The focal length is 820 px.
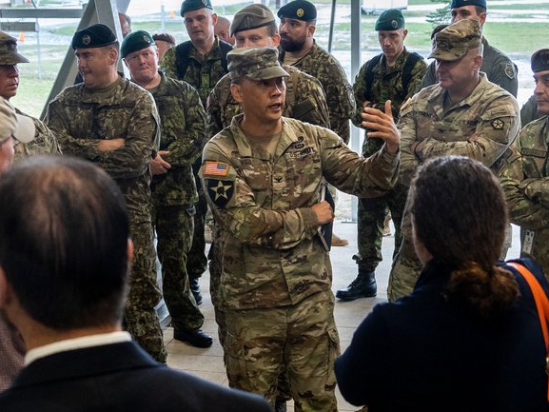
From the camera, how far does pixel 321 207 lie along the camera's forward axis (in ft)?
10.7

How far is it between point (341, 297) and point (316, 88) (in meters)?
1.69

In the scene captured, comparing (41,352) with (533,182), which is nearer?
(41,352)

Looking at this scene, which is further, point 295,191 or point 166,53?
point 166,53

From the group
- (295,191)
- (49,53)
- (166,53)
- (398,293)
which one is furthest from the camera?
(49,53)

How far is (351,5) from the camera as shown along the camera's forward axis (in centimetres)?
784

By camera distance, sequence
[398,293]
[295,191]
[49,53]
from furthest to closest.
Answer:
[49,53]
[398,293]
[295,191]

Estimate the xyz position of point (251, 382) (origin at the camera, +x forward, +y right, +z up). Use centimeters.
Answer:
(336, -9, -73)

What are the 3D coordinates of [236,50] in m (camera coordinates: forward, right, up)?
(3.50, -0.16, 0.65)

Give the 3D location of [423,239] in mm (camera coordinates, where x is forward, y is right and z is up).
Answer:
(1866, 341, -76)

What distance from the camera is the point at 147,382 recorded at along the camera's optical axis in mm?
1226

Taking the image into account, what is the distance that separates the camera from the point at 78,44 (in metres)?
4.55

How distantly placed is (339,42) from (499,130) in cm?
449

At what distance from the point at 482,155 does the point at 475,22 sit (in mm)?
690

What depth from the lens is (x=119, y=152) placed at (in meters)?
4.33

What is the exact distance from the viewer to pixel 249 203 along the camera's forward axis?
3.21 m

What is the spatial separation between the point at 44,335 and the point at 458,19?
16.5 feet

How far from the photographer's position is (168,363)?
15.7 feet

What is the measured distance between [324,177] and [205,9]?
3.07 m

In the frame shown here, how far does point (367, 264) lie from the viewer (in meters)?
5.81

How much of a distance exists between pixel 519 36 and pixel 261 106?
20.7 ft

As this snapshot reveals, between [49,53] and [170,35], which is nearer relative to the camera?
[170,35]

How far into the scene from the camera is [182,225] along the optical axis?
5168 mm
